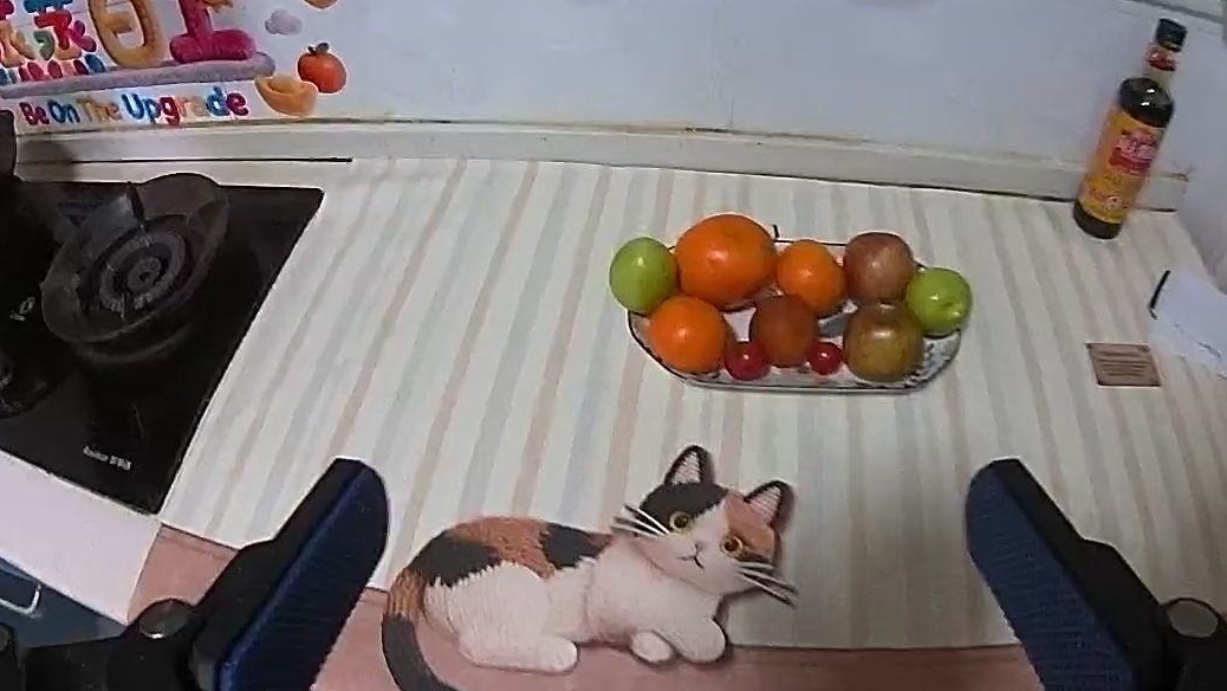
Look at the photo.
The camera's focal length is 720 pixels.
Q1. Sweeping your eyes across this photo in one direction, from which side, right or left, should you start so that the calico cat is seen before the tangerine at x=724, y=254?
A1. left

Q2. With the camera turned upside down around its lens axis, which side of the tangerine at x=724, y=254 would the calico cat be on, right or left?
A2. right

